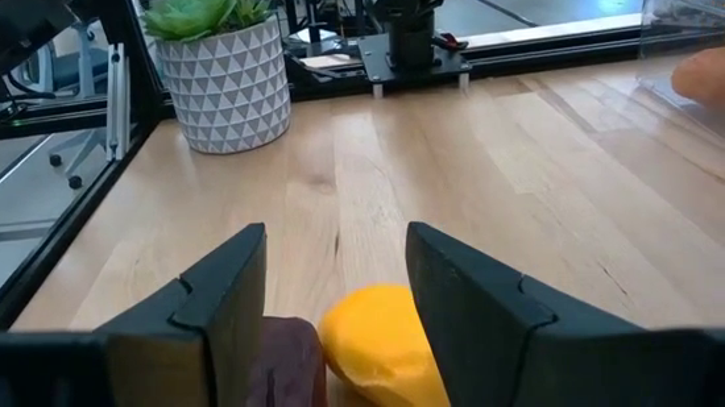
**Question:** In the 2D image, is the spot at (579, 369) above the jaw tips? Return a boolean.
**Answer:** false

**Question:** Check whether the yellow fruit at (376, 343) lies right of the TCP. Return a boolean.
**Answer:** true

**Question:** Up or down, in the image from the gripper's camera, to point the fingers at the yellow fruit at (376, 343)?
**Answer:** down

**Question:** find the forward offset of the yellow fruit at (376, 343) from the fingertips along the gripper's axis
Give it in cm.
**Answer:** 5.8 centimeters

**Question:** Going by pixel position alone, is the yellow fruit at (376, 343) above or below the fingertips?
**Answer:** below

